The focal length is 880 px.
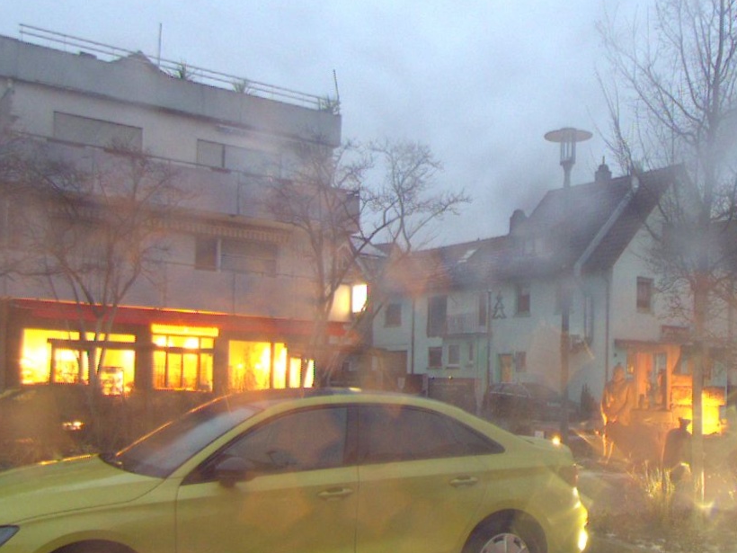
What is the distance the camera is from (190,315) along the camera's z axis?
84.8ft

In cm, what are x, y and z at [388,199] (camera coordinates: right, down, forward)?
(26, -89, 1089)

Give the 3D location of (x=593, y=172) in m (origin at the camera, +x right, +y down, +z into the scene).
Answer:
(2.41, -1.07, 9.47)

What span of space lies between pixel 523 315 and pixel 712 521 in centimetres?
3230

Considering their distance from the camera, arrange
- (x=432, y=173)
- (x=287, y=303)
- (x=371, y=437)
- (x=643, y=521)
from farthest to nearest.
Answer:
1. (x=287, y=303)
2. (x=432, y=173)
3. (x=643, y=521)
4. (x=371, y=437)

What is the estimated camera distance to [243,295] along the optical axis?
26603mm

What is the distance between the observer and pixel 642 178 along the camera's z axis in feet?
28.4

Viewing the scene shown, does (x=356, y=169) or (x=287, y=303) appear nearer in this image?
(x=356, y=169)

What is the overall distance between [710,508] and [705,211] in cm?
288

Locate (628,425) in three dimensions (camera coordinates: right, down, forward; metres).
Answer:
(4.49, 2.46, 14.84)

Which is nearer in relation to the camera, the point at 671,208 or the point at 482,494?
the point at 482,494

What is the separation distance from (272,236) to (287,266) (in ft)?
3.37

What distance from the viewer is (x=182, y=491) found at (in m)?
4.91

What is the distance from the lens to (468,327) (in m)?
42.1

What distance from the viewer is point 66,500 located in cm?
469

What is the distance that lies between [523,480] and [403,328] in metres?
43.3

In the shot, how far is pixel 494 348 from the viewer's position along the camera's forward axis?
41765 mm

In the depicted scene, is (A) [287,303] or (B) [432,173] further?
(A) [287,303]

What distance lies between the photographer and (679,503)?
8877 millimetres

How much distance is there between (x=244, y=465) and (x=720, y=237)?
5380 mm

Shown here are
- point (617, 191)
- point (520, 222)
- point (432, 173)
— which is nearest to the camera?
point (617, 191)

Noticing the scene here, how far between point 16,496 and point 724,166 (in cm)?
631

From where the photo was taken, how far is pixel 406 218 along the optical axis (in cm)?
1155
